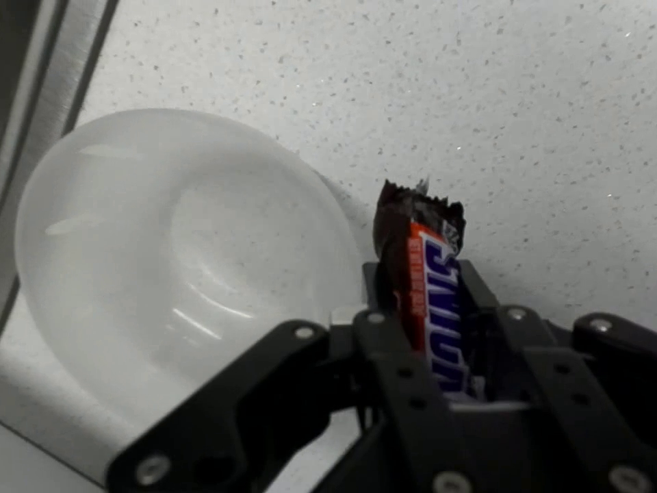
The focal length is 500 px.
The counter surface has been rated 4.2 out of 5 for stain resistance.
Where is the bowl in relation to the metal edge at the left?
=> The bowl is on the speckled counter, next to the metal edge.
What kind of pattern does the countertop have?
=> Small speckles on white
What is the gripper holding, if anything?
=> A Snickers bar
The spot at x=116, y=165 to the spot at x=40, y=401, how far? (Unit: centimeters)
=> Estimated: 27.1 cm.
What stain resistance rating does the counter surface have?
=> 4.2 out of 5
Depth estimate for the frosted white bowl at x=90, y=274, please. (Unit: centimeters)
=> 32.6 cm, roughly.
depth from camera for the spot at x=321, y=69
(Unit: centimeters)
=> Maybe 29.7 cm.
